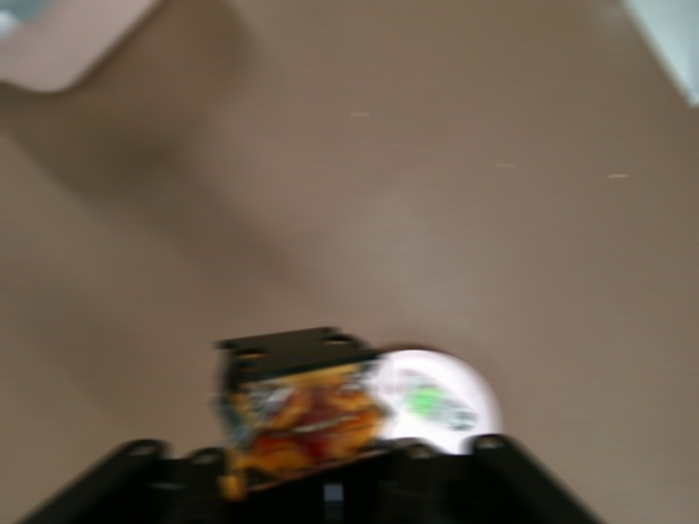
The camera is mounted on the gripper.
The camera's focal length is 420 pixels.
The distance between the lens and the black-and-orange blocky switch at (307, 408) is 9.8 centimetres.
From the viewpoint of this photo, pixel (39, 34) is 32.3 centimetres away.
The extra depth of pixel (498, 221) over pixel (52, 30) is 13.3 centimetres.
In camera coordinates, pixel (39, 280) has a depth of 44.4 centimetres.
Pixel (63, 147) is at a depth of 43.6 centimetres.
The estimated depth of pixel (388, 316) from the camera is 46.6 centimetres.
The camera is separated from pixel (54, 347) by 45.0 centimetres.
